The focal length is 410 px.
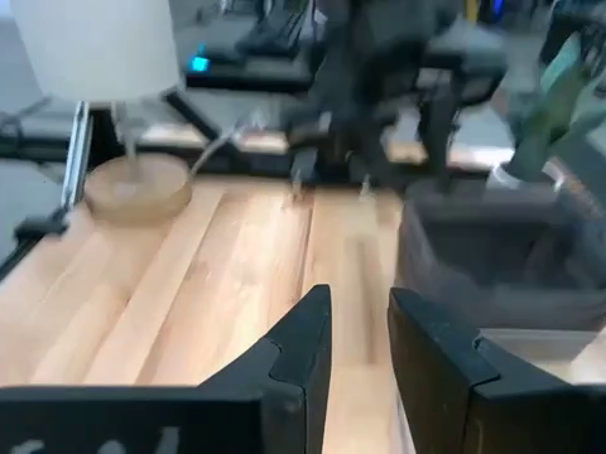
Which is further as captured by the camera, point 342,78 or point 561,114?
point 561,114

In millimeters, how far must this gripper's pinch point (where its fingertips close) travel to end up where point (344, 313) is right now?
348

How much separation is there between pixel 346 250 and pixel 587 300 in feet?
0.90

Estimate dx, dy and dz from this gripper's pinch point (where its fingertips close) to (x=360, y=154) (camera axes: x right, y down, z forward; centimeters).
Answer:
(3.0, -7.7, 21.9)

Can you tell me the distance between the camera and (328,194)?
638 mm

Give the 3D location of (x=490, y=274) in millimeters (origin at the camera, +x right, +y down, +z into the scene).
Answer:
(221, 56, 467)

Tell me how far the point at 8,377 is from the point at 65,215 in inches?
10.20

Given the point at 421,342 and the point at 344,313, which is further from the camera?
the point at 344,313

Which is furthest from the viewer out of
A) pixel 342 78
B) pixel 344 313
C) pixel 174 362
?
pixel 344 313

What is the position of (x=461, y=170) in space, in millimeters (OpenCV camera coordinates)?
(267, -95, 674)

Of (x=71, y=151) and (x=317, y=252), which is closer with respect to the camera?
(x=317, y=252)

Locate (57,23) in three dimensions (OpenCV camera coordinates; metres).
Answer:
(-0.243, -0.202, 0.417)

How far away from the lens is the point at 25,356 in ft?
1.29

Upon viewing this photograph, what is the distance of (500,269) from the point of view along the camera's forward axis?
0.47 meters

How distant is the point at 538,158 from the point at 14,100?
11.358 feet

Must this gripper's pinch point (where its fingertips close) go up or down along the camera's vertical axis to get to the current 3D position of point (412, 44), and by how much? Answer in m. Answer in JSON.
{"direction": "up", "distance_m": 0.144}

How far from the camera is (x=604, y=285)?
1.210 feet

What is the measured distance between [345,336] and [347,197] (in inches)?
10.48

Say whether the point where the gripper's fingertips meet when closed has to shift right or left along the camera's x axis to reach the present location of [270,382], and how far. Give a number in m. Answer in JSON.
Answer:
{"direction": "left", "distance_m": 0.021}

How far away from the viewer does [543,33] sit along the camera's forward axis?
14.799 feet

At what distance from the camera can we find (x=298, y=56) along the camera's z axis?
1014mm

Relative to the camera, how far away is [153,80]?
0.47 metres

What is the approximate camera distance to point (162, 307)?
1.465 ft

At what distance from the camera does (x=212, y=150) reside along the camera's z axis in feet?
2.08

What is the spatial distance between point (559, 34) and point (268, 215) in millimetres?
4735

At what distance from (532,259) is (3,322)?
1.877 ft

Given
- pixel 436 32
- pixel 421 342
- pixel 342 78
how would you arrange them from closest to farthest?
1. pixel 421 342
2. pixel 436 32
3. pixel 342 78
